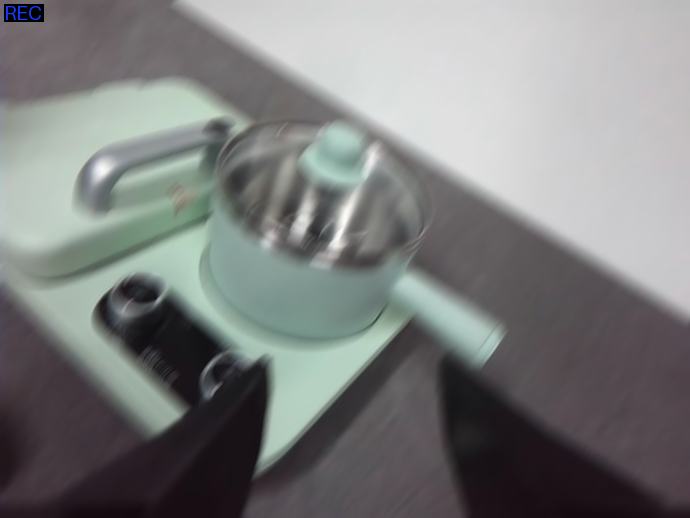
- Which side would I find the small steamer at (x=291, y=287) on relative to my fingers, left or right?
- left
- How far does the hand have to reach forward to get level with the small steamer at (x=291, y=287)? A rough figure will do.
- approximately 18 centimeters
